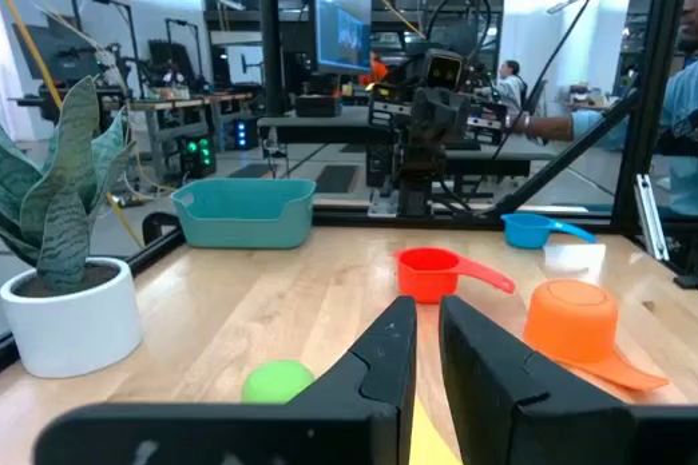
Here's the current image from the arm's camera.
### If the orange cup located at (570,328) were shoved to the right across the picture, would it head toward the edge or the middle?
the edge

### If you stood opposite the camera facing the lens, which side is the orange cup located at (570,328) on, right or left?
left

